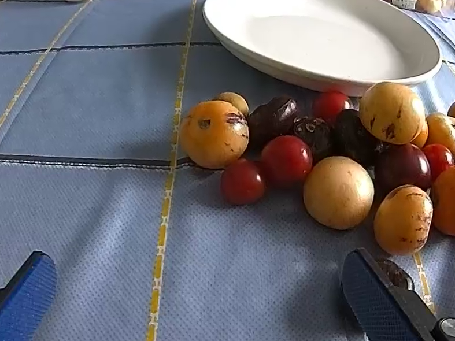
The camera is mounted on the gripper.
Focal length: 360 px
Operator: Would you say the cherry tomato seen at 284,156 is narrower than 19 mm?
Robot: No.
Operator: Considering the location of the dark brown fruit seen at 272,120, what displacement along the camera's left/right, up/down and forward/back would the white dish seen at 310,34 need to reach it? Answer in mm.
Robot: left by 74, down by 110, back by 137
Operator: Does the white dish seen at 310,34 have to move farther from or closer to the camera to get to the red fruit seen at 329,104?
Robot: closer
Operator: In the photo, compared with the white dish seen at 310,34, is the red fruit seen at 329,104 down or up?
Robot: down
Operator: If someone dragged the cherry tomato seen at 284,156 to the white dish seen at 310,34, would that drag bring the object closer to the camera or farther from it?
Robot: farther
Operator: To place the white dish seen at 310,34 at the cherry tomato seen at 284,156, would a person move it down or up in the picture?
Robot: down
